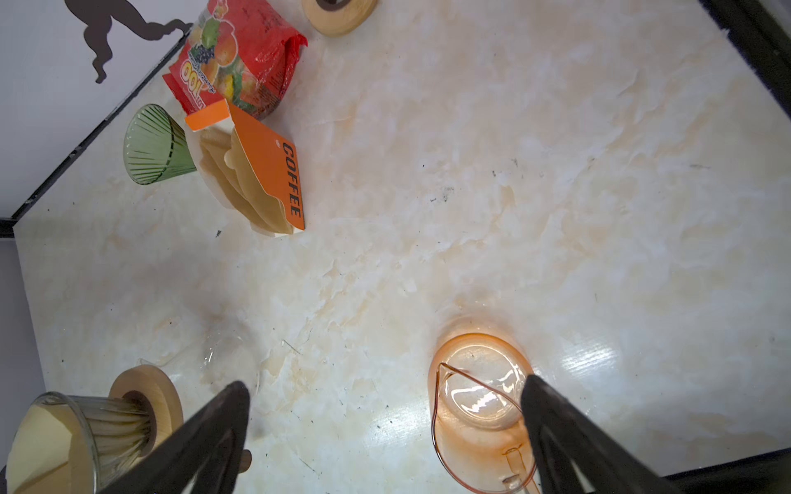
Prompt: Which of the wooden disc seen at (144, 379) or the whole red snack packet is nearest the gripper's fingertips? Answer in JSON.
Response: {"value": "wooden disc"}

Prompt: How far in front of the end effector tip, along its axis, is the tape roll seen at (336, 17) (inches)? Answer in JSON.
Response: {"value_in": 13.1}

Prompt: What planar nudge makes the fingers point straight at the tape roll seen at (336, 17) (inches)? Answer in JSON. Positive means right and up.
Response: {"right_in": -2.0, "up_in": 6.0}

